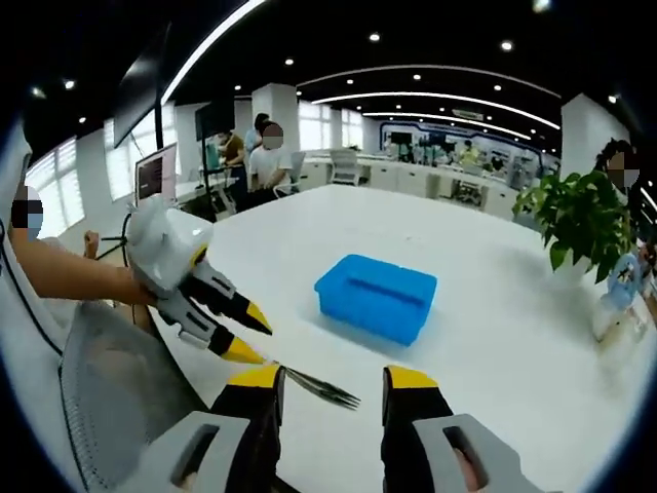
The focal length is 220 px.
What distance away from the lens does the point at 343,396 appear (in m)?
0.220

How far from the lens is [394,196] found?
1.018 meters

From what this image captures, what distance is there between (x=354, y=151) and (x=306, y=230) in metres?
2.408

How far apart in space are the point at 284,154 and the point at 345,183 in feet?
3.774

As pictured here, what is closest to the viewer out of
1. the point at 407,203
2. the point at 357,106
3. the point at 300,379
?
the point at 300,379

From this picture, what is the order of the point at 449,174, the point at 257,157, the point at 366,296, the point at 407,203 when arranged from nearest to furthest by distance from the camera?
the point at 366,296 < the point at 407,203 < the point at 257,157 < the point at 449,174

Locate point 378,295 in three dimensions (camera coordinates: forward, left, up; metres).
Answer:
(0.378, -0.084, -0.062)

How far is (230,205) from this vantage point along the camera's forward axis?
2210 mm

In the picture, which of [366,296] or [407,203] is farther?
[407,203]

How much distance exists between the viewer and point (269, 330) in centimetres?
25.2

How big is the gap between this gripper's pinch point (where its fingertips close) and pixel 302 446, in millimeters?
143

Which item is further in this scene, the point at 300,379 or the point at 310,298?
the point at 310,298

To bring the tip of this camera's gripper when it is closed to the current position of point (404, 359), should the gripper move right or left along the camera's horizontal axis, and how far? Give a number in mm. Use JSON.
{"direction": "right", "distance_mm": 96}

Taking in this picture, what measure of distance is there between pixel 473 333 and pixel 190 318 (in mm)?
389

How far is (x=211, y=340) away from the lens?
18.1 centimetres

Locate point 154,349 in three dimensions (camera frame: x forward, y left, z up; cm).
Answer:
(25.4, 30.1, -15.1)

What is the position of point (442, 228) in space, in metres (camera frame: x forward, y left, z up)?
(0.659, -0.376, 0.109)

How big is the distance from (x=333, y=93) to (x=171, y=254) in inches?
212.45

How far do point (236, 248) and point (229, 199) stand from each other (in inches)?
77.31

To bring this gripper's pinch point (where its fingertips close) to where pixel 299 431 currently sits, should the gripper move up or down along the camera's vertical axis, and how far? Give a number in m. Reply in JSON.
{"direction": "down", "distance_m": 0.124}

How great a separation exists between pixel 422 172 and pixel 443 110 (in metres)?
3.505

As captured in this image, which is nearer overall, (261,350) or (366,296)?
(261,350)

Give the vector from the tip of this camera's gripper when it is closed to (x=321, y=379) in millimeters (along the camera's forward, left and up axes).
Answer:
(117, 16, -87)

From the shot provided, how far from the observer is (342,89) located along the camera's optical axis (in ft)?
12.040

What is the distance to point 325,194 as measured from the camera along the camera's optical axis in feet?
3.470

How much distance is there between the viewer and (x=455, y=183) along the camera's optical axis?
12.519 feet

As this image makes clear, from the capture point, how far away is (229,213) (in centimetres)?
222.6
